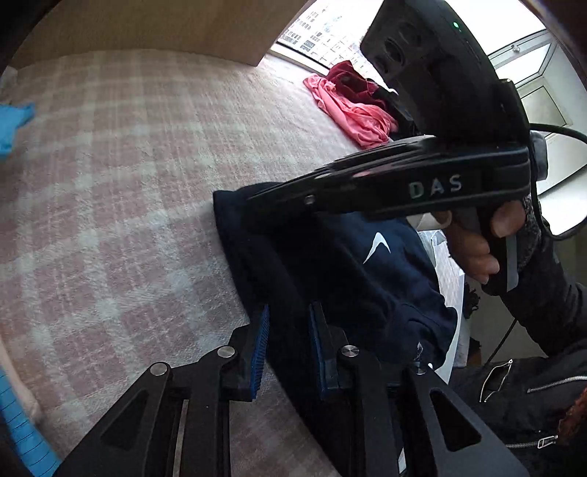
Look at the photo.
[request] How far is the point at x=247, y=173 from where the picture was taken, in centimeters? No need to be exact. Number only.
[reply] 17
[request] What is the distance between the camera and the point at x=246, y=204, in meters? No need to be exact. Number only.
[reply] 0.13
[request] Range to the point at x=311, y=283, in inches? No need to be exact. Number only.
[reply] 6
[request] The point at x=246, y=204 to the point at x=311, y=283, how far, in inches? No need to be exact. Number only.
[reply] 3
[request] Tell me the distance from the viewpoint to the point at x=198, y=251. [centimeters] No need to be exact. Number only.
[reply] 13
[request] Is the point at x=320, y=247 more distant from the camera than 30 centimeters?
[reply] nope
